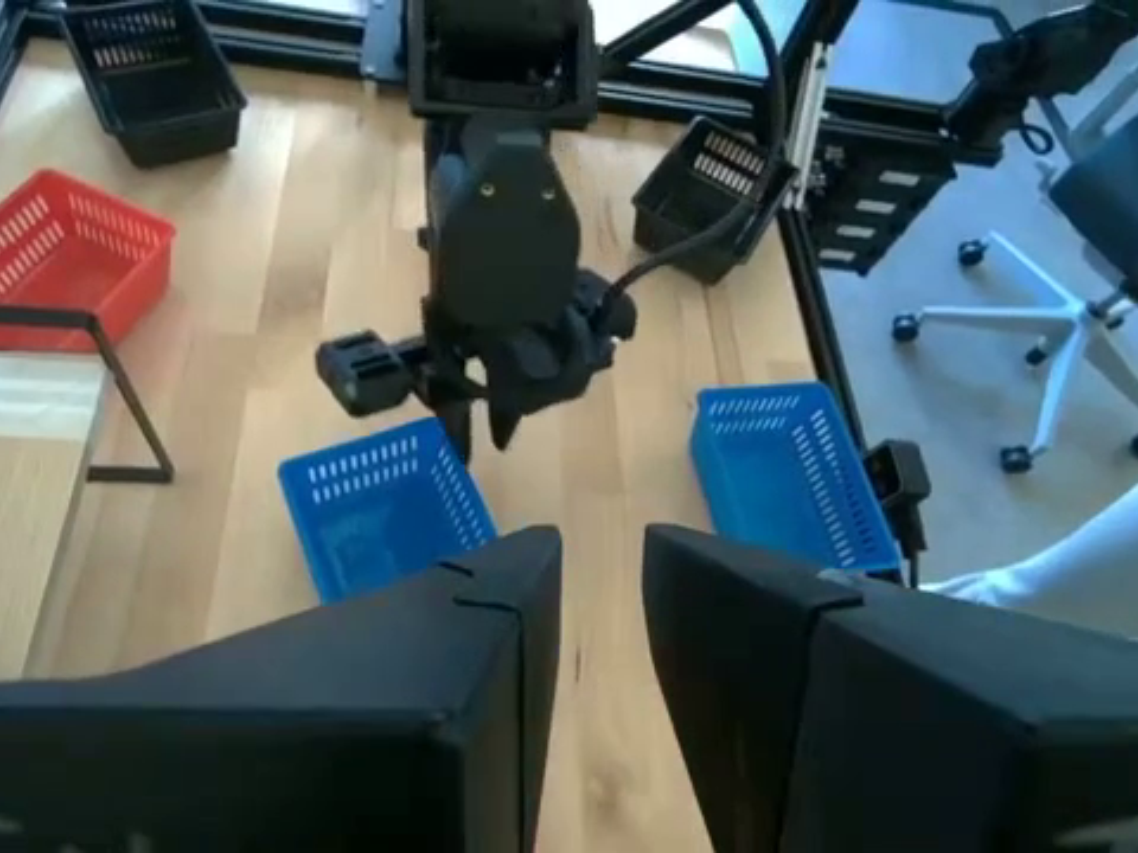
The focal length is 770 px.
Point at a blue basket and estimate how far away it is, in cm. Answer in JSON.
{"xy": [788, 489], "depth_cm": 61.9}
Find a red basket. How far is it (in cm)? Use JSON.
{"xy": [65, 249], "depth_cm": 58.8}
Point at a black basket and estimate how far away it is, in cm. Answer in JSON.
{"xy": [150, 60], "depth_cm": 70.2}
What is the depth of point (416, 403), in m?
0.595
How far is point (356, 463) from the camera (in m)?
0.519
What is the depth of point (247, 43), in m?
0.731
